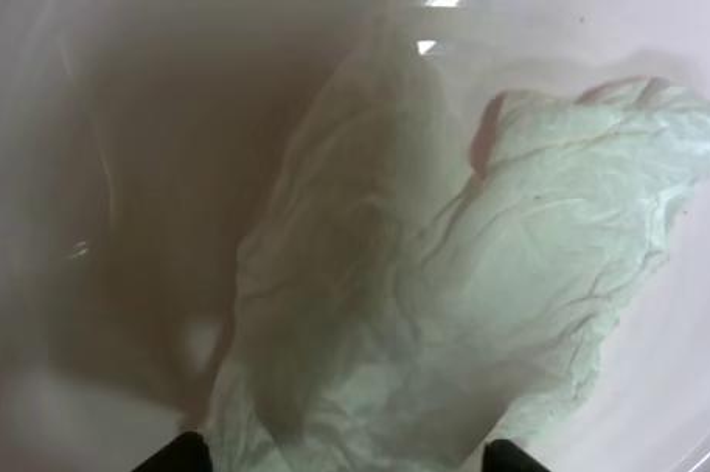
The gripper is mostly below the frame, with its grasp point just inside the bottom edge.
Q1. The gripper needs to line up with the white bowl at (38, 106); what side-to-side move does that take? No need to be exact.
A1. Maybe 2 in left.

Q2. Does the hand have to go higher or lower in its camera image to point at the white bowl at (38, 106)?
A2. Camera frame says up.

